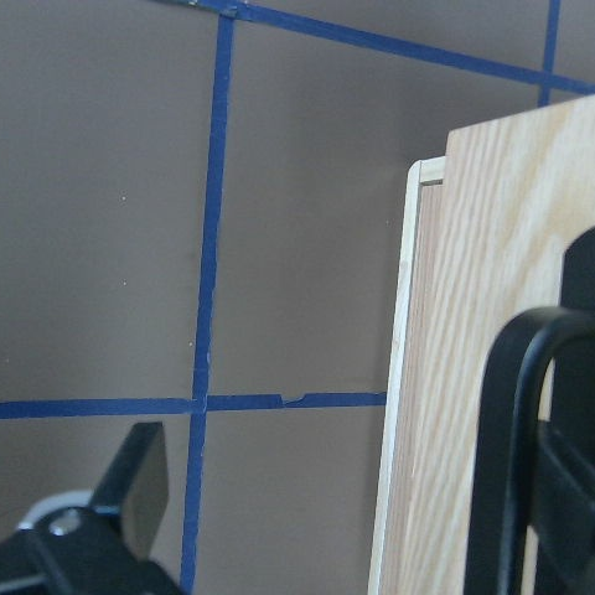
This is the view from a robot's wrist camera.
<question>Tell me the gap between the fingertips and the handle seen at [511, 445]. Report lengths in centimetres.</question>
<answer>roughly 5 centimeters</answer>
